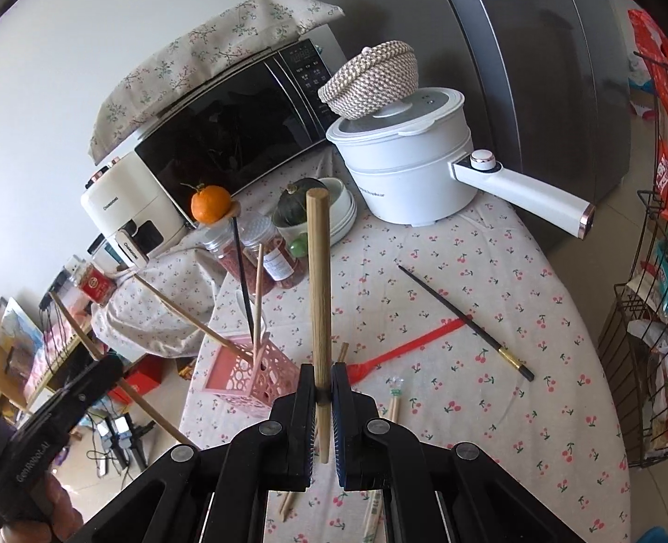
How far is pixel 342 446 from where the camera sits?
0.225 feet

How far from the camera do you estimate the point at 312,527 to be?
0.680ft

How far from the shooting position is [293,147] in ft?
1.98

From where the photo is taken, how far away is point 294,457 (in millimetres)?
64

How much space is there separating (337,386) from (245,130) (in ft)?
1.95

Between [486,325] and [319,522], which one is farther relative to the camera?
[486,325]

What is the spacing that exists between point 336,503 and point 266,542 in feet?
0.33

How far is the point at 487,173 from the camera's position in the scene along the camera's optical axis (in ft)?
1.03

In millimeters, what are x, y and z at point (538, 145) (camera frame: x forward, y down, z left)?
(411, -254, -392)

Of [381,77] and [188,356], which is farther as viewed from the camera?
[188,356]

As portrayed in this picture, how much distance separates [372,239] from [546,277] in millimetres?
290

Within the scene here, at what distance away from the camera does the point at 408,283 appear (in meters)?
0.39

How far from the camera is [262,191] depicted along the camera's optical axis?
0.66 m

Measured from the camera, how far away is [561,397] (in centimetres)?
19.7

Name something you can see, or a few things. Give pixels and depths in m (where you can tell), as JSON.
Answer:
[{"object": "woven bowl", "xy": [374, 83], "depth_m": 0.336}, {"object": "red fork", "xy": [398, 348], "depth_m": 0.329}, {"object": "upright wooden chopstick", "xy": [319, 288], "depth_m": 0.093}, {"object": "pink basket", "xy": [249, 376]}, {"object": "white pot", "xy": [412, 176], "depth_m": 0.382}, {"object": "black chopstick", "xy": [464, 318], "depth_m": 0.310}]

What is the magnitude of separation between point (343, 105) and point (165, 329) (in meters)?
0.73

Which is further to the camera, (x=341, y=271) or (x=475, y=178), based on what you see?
(x=341, y=271)

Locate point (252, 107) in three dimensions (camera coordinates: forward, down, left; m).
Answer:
(0.517, -0.350, 0.166)
